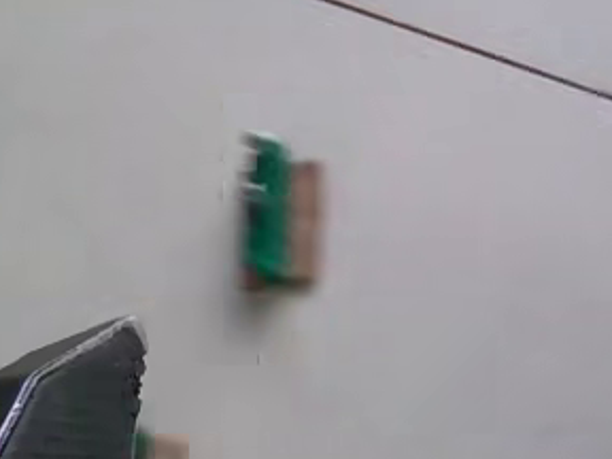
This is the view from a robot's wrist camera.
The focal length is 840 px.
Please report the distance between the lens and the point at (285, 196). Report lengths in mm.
248 mm
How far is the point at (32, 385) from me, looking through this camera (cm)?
7.7 cm
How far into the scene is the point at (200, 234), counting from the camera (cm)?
25.8 cm
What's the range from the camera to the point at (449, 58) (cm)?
27.5 cm
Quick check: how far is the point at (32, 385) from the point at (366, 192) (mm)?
181 mm
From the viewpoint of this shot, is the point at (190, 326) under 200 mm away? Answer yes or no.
no
